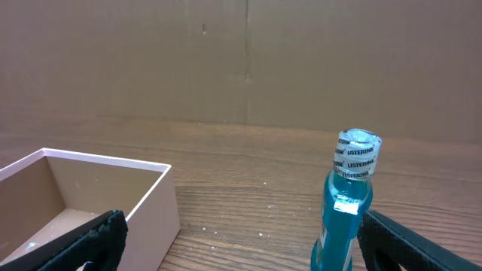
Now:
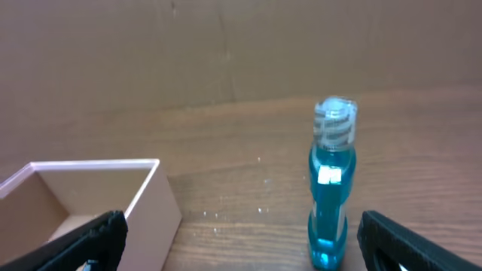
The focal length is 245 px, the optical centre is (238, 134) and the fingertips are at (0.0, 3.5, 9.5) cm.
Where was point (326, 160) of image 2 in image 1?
[342, 189]
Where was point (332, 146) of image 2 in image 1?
[352, 174]
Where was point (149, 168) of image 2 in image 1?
[160, 172]
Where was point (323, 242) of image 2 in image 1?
out of view
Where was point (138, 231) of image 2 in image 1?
[138, 236]
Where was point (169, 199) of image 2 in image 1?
[172, 207]
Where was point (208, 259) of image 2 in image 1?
out of view
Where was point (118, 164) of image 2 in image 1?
[129, 163]
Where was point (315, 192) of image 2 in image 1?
[327, 220]
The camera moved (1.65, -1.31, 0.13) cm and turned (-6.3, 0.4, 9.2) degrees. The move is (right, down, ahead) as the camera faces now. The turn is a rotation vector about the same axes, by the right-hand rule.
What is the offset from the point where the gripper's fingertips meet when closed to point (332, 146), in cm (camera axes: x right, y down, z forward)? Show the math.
In image 1: (352, 174)
Lens distortion: small
Corrected for the turn = (352, 174) rotated by (6.3, -0.4, -9.2) degrees = (352, 128)
Shift in x = 352 − 332 = 20 px
Pixels from centre = 352 − 238 = 114 px
Depth = (focal length × move right − pixels from centre × move ahead) ÷ shift = (245 × 1.65 − 114 × 0.13) ÷ 20 = (404.25 − 14.82) ÷ 20 = 389.43 ÷ 20 = 19.5 cm
Right of the camera = (x − centre x) × depth ÷ focal length = (332 − 238) × 19.5 ÷ 245 = 7.5 cm
Down from the camera = (y − centre y) × depth ÷ focal length = (146 − 134) × 19.5 ÷ 245 = 1.0 cm
From the fingertips = (right, down, depth) − fingertips = (7.5, 1.0, 19.5) − (0.0, 3.5, 9.5) = (7.5, -2.5, 10.0) cm
Is that point where the fingertips would close? no
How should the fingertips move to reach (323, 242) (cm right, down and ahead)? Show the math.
In image 1: out of view, so can't triangulate
Depth ≈ 23.3 cm
Right of the camera = (x − centre x) × depth ÷ focal length = (323 − 238) × 23.3 ÷ 245 = 8.1 cm
Down from the camera = (y − centre y) × depth ÷ focal length = (242 − 134) × 23.3 ÷ 245 = 10.3 cm
From the fingertips = (right, down, depth) − fingertips = (8.1, 10.3, 23.3) − (0.0, 3.5, 9.5) = (8.1, 6.8, 13.8) cm
Is that point where the fingertips would close? no
